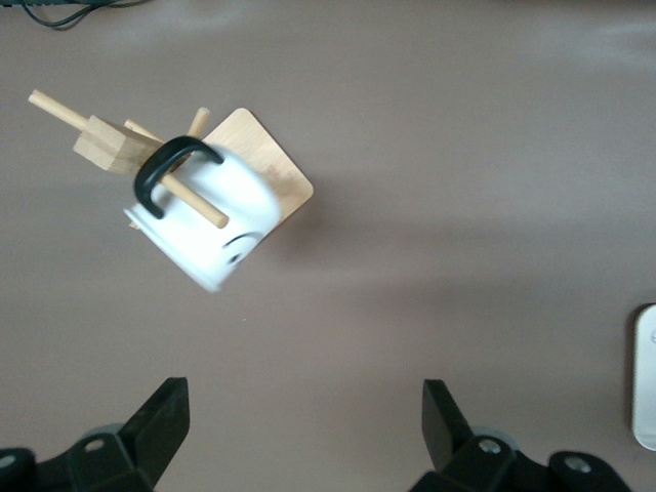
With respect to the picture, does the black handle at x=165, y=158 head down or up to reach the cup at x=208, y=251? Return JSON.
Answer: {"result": "down"}
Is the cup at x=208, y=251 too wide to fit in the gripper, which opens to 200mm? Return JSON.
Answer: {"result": false}
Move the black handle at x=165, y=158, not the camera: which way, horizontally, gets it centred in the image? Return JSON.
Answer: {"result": "right"}
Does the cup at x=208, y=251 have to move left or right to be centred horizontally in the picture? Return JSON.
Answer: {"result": "right"}
